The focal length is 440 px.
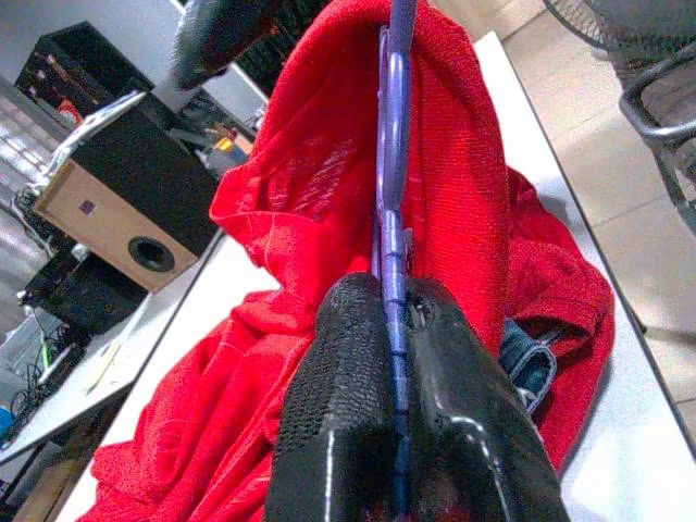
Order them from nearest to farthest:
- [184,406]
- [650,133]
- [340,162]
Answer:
[340,162] → [184,406] → [650,133]

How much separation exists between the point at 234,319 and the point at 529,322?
0.508ft

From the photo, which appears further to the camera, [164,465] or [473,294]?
[164,465]

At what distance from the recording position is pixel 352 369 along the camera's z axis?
6.2 cm

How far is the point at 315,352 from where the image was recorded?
6.7 centimetres

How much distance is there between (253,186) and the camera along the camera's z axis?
18.4 centimetres

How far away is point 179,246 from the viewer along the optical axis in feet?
3.316

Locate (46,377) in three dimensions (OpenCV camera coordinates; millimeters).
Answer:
(-833, 316, 1198)

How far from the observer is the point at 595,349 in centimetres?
20.5

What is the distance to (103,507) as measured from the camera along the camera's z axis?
0.945 ft

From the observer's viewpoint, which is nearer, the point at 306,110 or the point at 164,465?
the point at 306,110

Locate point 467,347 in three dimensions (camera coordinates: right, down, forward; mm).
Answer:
(17, 13, 65)

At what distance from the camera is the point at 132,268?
1.088m

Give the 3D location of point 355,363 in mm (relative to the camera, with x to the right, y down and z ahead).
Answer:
(1, 15, 63)

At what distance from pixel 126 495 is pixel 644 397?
0.300 meters

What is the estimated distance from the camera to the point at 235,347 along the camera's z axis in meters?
0.225

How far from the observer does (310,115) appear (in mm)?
165

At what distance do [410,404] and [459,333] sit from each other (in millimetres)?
13

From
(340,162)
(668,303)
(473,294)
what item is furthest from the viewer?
(668,303)

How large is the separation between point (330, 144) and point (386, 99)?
0.078 meters

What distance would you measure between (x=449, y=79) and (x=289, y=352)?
0.134m

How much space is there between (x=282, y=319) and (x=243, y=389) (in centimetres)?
3.9

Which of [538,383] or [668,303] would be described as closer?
[538,383]
